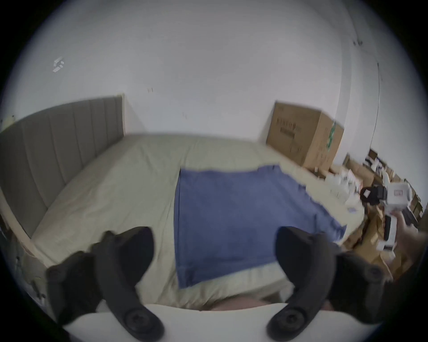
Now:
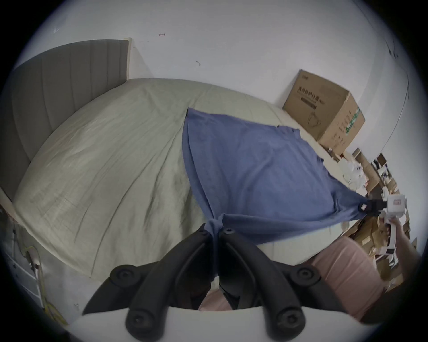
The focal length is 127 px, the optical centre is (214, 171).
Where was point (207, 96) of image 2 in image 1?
[195, 151]
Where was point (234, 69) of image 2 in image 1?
[216, 117]
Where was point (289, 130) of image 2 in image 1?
[269, 169]
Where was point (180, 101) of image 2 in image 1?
[173, 160]
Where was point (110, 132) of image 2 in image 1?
[120, 194]
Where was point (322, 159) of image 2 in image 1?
[303, 187]
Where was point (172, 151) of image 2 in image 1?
[172, 210]
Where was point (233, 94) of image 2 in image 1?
[219, 141]
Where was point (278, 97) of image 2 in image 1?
[260, 133]
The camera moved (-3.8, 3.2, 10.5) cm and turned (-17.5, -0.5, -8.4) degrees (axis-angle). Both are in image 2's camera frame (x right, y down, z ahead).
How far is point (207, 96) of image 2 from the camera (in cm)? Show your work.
Same point in image 1: (195, 151)
Lens distortion: too large to triangulate
Estimated depth ≈ 62.4 cm
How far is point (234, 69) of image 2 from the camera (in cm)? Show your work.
Same point in image 1: (216, 117)
Lens distortion: too large to triangulate
Estimated depth ≈ 82.1 cm
